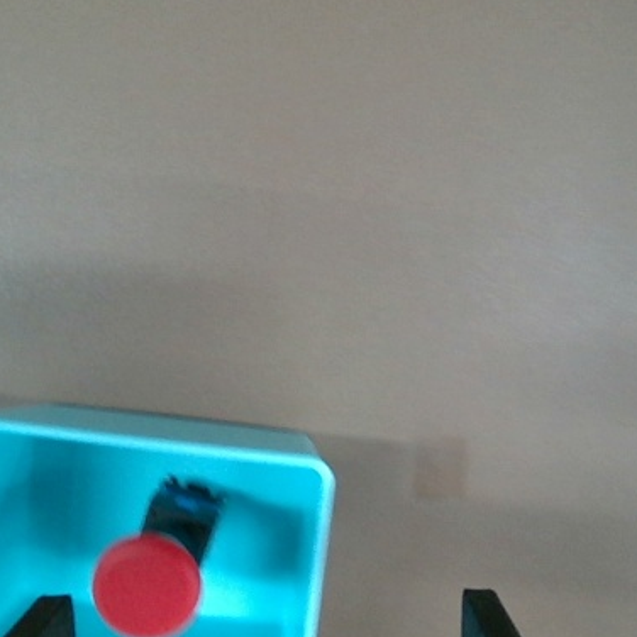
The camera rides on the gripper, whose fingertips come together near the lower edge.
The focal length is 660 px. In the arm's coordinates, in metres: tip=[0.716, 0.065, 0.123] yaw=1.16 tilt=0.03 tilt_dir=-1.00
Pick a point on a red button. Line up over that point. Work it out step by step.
Red button: at (148, 588)
Going straight down, the gripper lands at: (295, 465)
Gap right in the picture ~ -0.048 m
Gap up in the picture ~ -0.021 m
Picture right, in the arm's axes = (cos(yaw), sin(yaw)) = (cos(1.16), sin(1.16)) = (0.399, 0.917)
Picture up, in the arm's axes = (-sin(yaw), cos(yaw)) = (-0.917, 0.399)
Move = gap right * picture right + gap up * picture up = -0.048 * (0.399, 0.917) + (-0.021) * (-0.917, 0.399) = (0.000, -0.052) m
Goal = tip + move = (0.716, 0.065) + (0.000, -0.052) = (0.716, 0.013) m
Distance to move = sqrt(0.000**2 + (-0.052)**2) = 0.052 m
Lined up before the move (within 0.02 m)? 0.052 >= 0.02, so no
